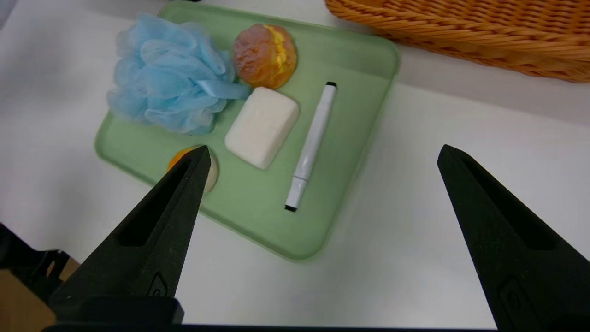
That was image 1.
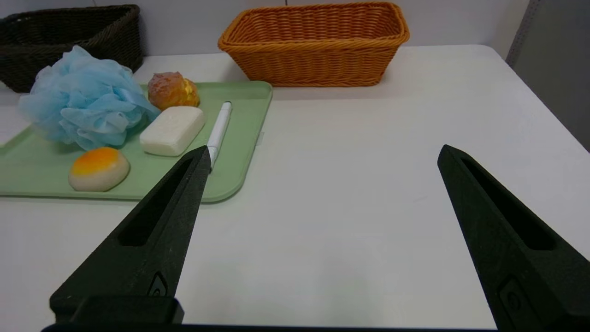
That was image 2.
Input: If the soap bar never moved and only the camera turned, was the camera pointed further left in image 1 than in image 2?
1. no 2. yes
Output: 2.
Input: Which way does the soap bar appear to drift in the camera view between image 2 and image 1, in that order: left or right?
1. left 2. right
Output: 2.
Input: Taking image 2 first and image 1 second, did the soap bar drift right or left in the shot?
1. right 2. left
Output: 1.
